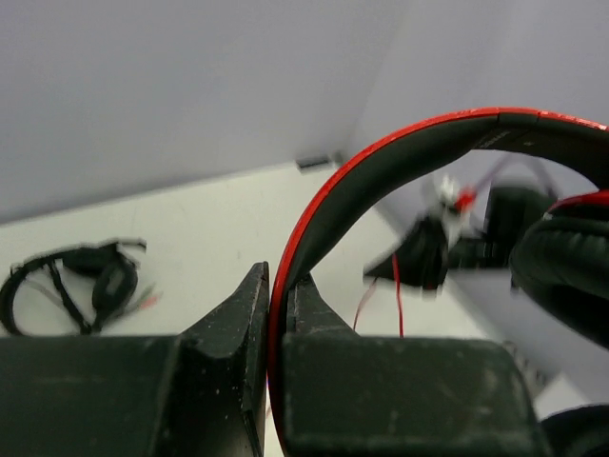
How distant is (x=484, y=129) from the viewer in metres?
0.126

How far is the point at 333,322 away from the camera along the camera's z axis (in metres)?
0.088

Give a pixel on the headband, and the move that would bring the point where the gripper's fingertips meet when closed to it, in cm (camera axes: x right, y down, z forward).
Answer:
(381,161), offset (3.3, -4.0, -2.6)

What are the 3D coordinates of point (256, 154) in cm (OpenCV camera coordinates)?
(-9.9, -18.8, 90.9)

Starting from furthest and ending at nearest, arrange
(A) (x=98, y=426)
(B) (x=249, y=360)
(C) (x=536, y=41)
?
(C) (x=536, y=41), (B) (x=249, y=360), (A) (x=98, y=426)

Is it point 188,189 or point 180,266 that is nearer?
point 180,266

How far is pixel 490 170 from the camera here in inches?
30.23

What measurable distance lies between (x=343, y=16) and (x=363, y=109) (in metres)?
0.287

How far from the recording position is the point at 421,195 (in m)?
0.922

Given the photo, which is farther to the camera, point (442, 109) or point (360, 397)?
point (442, 109)

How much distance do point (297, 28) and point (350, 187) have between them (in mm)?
689

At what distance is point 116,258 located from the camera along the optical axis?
603 millimetres

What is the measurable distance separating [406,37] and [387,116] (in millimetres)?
183

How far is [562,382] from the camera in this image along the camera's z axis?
2.480 ft

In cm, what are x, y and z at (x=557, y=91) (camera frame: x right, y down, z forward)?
(44.9, -24.2, 63.8)

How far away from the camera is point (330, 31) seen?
0.748 m

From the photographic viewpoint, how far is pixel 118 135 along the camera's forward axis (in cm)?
67.5

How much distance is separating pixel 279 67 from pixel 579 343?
80.2 centimetres
